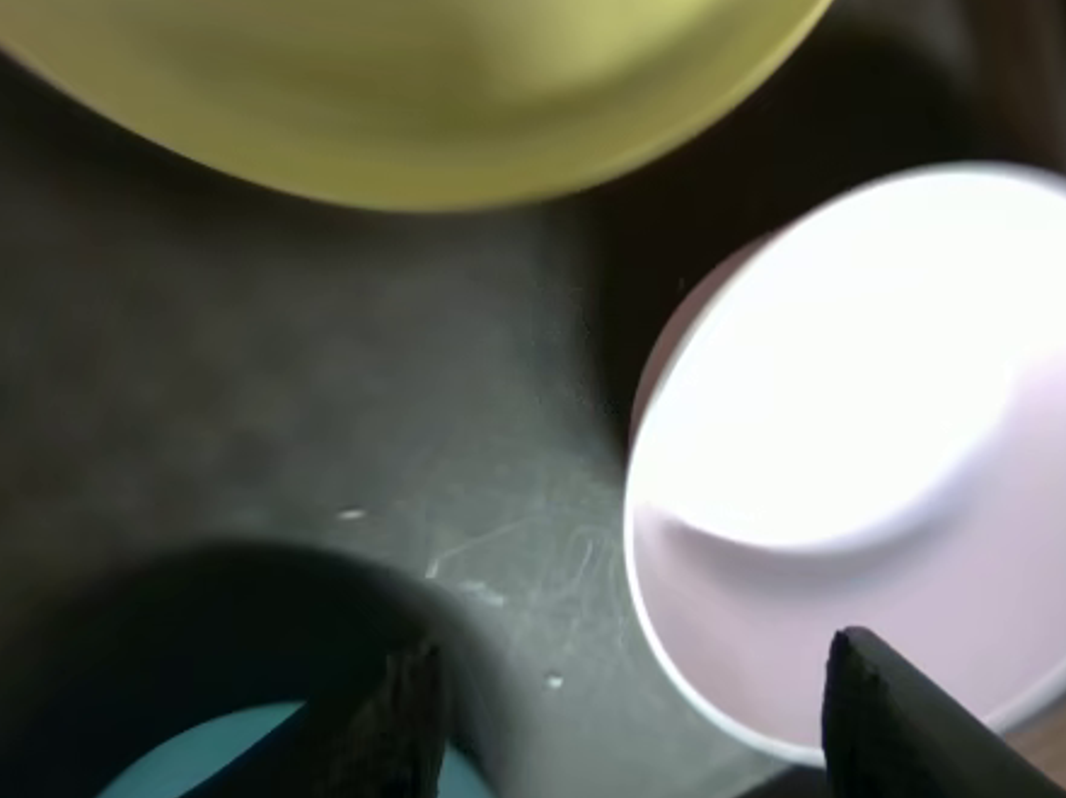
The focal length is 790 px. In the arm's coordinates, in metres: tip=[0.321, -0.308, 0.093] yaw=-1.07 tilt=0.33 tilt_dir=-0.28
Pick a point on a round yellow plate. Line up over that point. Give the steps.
Round yellow plate: pixel (390, 83)
Going straight down, the gripper lands at: (525, 451)
Gap right in the image ≈ -0.027 m
Gap up in the image ≈ 0.081 m
Image right, in the arm's axes = (cos(yaw), sin(yaw)) = (cos(-1.07), sin(-1.07)) = (0.480, -0.877)
Image up, in the arm's axes = (-sin(yaw), cos(yaw)) = (0.877, 0.480)
Move = gap right × image right + gap up × image up = -0.027 × (0.480, -0.877) + 0.081 × (0.877, 0.480) = (0.058, 0.063) m
Target = tip + move = (0.321, -0.308) + (0.058, 0.063) = (0.379, -0.245) m
Distance to move = √(0.058² + 0.063²) = 0.086 m
Already lined up (within 0.02 m)? 0.086 ≥ 0.02, so no
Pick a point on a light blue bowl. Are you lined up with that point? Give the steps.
Light blue bowl: pixel (228, 733)
Going straight down, the gripper lands at: (525, 451)
Gap right in the image ≈ -0.069 m
Gap up in the image ≈ -0.062 m
Image right, in the arm's axes = (cos(yaw), sin(yaw)) = (cos(-1.07), sin(-1.07)) = (0.480, -0.877)
Image up, in the arm's axes = (-sin(yaw), cos(yaw)) = (0.877, 0.480)
Move = gap right × image right + gap up × image up = -0.069 × (0.480, -0.877) + (-0.062) × (0.877, 0.480) = (-0.087, 0.031) m
Target = tip + move = (0.321, -0.308) + (-0.087, 0.031) = (0.234, -0.277) m
Distance to move = √((-0.087)² + 0.031²) = 0.092 m
Lined up (within 0.02 m)? 0.092 ≥ 0.02, so no
